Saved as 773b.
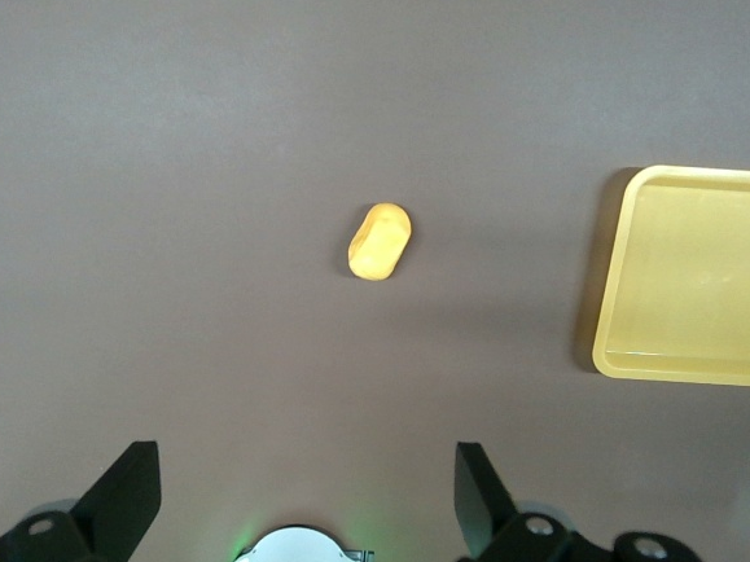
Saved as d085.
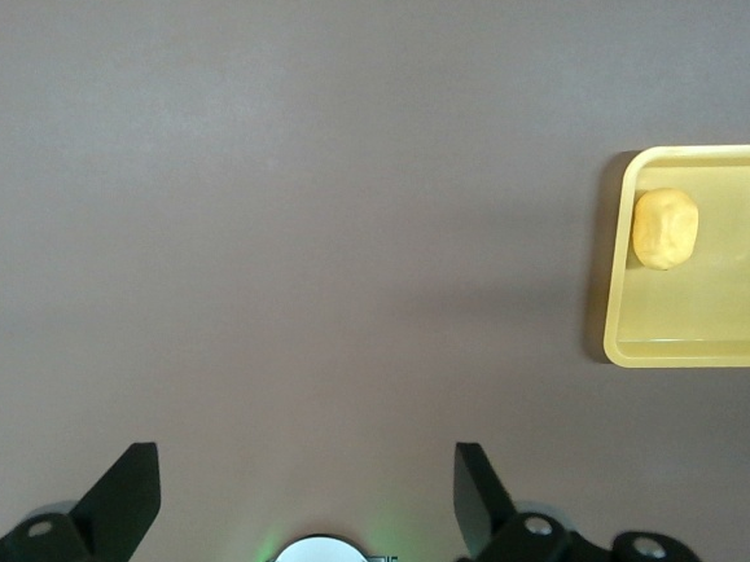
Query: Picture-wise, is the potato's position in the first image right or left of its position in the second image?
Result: left
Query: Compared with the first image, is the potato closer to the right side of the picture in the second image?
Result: yes
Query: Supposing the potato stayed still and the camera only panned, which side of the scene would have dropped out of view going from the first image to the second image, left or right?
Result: right
